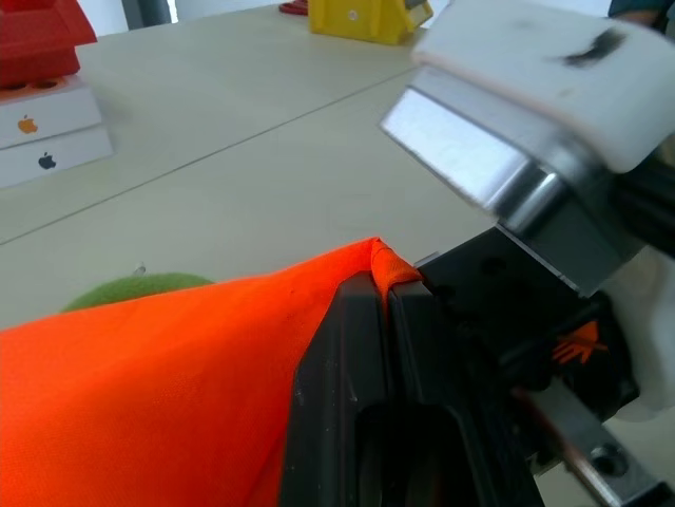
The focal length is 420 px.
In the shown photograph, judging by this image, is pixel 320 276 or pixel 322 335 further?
pixel 320 276

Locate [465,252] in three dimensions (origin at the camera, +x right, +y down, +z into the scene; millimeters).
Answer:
(33, 0, 107)

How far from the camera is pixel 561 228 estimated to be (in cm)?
6.1

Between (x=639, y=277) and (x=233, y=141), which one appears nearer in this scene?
(x=639, y=277)

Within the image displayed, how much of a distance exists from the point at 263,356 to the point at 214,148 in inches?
10.96

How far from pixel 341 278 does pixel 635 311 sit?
0.065 meters

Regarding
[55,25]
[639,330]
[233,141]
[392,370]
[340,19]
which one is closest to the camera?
[392,370]

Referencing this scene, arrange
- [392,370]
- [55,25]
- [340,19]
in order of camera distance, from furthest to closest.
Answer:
[340,19], [55,25], [392,370]

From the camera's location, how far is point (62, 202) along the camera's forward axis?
0.906 feet

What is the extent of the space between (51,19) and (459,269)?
12.37 inches

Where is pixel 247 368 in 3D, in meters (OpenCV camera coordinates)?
(-0.021, 0.026, 0.096)

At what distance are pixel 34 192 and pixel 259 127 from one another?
0.588 ft

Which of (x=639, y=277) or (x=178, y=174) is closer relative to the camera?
(x=639, y=277)

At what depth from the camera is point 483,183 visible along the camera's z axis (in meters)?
0.063

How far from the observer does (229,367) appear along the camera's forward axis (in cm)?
9.7

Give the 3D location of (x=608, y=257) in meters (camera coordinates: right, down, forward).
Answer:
(0.044, 0.000, 0.066)

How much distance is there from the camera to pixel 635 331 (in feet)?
0.300

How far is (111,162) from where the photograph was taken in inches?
12.51

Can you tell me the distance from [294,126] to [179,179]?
0.122m

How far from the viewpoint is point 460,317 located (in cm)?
9.5

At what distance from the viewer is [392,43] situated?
57.9 cm

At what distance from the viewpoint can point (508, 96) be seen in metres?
0.063

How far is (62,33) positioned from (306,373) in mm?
315
